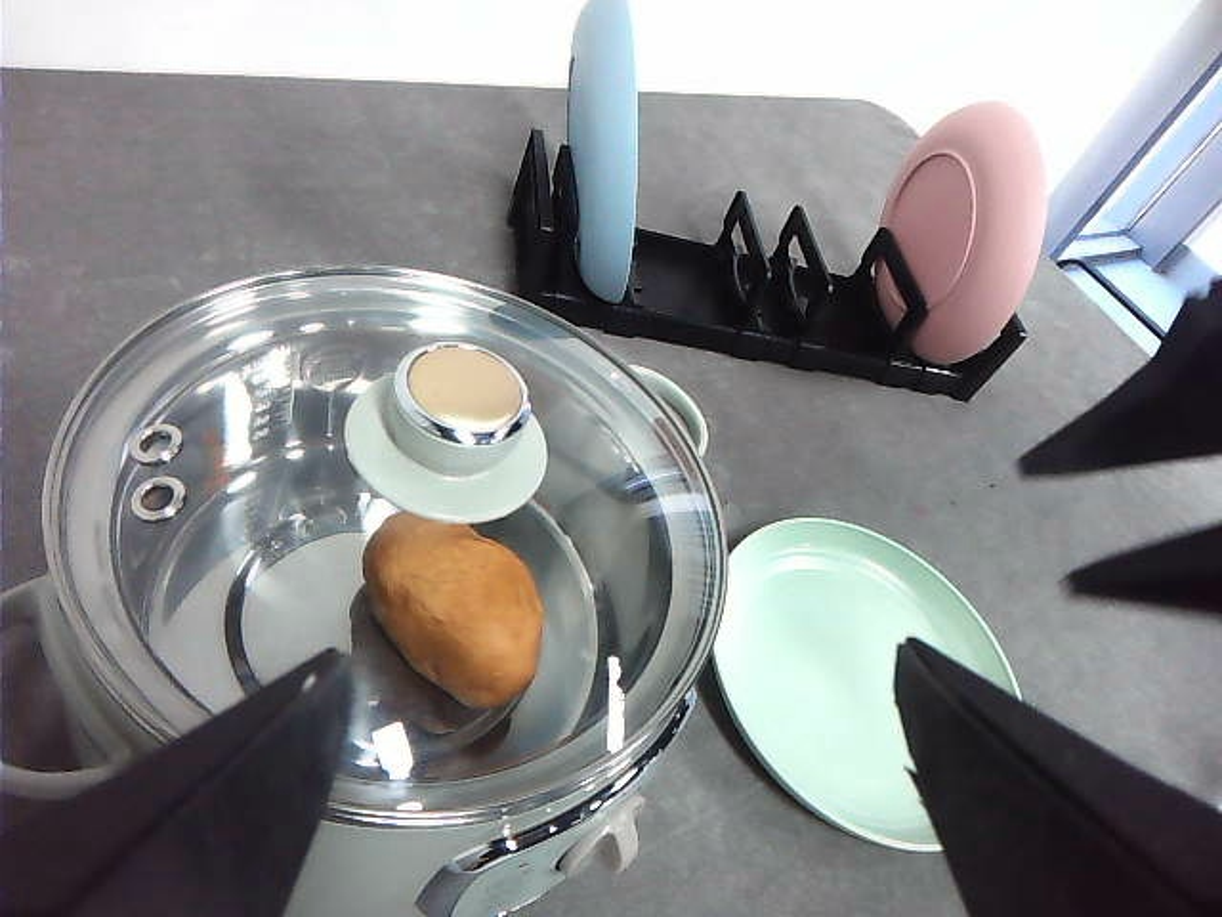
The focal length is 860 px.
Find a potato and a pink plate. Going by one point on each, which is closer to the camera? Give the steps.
Potato: at (455, 606), depth ≈ 34.6 cm
Pink plate: at (967, 228), depth ≈ 63.5 cm
Comparison: 34.6 < 63.5
Closer to the camera: potato
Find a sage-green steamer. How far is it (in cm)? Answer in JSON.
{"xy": [384, 575], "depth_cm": 35.4}
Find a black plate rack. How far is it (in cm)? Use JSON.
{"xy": [762, 306], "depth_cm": 70.7}
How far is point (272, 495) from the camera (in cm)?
39.8
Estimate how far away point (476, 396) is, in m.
0.291
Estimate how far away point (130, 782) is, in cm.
8.7
